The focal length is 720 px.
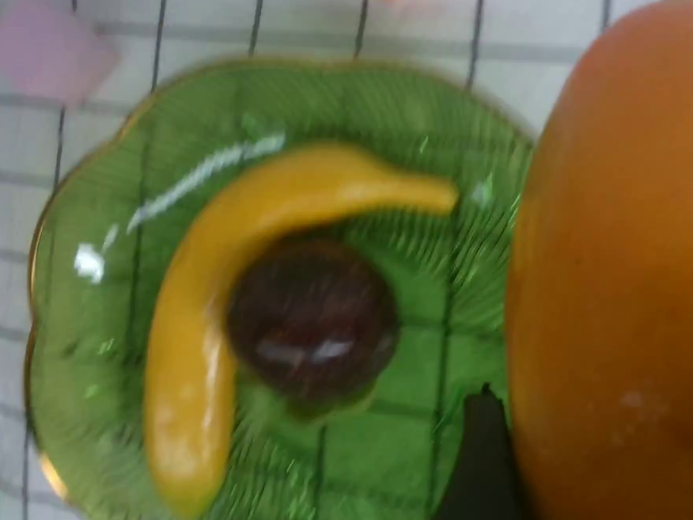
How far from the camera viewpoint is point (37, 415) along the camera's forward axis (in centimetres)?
33.6

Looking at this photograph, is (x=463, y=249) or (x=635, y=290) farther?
(x=463, y=249)

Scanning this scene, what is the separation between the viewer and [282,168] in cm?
26.9

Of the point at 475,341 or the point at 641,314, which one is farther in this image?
the point at 475,341

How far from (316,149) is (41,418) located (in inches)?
7.13

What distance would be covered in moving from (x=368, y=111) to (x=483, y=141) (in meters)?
0.04

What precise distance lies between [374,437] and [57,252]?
0.562 ft

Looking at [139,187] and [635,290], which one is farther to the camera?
[139,187]

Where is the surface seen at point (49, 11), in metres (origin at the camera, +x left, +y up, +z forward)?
(0.134, 0.113, 0.339)

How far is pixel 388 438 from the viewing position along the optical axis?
0.955 feet

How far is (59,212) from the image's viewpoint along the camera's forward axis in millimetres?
344

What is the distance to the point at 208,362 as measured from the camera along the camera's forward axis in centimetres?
27.2

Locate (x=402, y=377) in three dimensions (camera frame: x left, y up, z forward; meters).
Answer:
(-0.023, -0.048, 0.290)

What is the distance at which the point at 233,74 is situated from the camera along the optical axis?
30.7 centimetres

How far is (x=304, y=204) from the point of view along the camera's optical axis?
0.26m

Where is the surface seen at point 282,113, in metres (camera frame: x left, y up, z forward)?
(0.026, 0.058, 0.290)

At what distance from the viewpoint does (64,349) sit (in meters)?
0.34

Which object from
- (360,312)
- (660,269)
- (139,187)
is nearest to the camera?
(660,269)

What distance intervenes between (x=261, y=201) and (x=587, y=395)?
19.8 centimetres

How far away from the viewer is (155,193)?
12.85 inches

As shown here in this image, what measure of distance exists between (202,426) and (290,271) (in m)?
0.07

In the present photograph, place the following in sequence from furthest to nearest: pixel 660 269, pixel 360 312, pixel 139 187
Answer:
pixel 139 187
pixel 360 312
pixel 660 269

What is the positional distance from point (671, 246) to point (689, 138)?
0.047 ft
